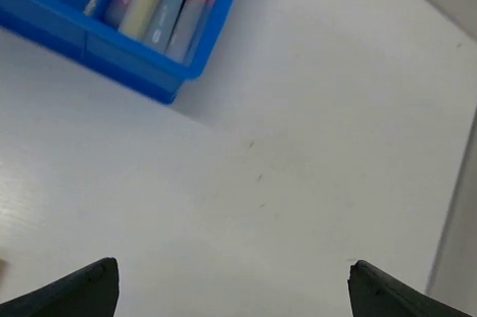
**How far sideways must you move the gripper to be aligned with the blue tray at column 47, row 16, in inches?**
5.8 in left

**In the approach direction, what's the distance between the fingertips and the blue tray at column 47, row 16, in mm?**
226 mm

